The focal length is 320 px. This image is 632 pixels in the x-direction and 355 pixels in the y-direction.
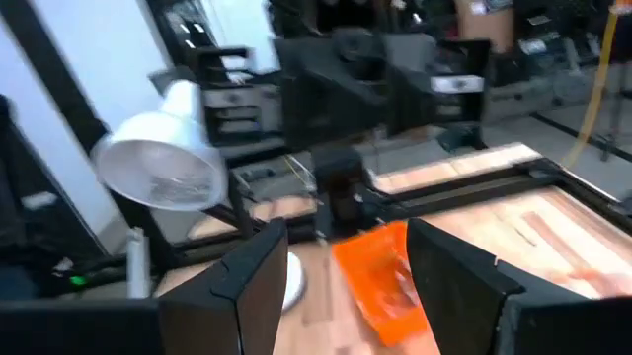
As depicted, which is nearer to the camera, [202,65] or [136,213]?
[202,65]

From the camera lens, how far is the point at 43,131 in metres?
2.133

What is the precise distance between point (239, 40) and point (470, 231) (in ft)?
9.132

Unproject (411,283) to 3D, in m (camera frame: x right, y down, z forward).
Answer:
(0.122, 0.146, 0.438)

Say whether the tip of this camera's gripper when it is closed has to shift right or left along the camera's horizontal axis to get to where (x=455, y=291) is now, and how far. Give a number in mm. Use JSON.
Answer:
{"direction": "right", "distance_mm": 21}

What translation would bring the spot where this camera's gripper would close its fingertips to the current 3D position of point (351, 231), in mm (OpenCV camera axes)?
(39, 76, 447)

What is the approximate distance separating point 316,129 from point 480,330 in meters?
0.129

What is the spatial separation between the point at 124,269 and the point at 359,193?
1.597 feet

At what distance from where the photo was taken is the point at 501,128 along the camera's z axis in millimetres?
2748

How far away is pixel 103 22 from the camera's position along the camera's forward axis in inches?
104.26

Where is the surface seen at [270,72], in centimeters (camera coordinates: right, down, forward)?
(-3.1, -6.2, 18.9)

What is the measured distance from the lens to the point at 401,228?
0.472 m

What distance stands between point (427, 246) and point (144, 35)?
11.918 ft

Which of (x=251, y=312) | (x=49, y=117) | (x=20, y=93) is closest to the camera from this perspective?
(x=251, y=312)

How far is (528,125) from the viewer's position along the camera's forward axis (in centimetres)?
267.3

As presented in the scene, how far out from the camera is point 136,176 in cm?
35.5

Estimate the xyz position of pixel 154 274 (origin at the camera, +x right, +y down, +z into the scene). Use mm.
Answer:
(-316, 184, 599)

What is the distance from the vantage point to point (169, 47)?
319.9 centimetres

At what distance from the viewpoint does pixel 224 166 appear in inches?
14.94

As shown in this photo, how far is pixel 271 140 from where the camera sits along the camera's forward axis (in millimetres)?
204

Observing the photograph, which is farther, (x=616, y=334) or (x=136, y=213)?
(x=136, y=213)

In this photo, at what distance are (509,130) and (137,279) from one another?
9.590ft

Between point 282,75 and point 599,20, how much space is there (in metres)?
2.443

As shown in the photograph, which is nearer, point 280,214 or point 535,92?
point 280,214

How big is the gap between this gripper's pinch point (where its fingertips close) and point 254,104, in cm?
11.8

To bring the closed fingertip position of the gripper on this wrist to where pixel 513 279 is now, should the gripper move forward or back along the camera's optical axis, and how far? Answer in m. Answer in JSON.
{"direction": "back", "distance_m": 0.044}

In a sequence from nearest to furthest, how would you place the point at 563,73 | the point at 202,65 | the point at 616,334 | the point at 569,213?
the point at 616,334 < the point at 202,65 < the point at 569,213 < the point at 563,73
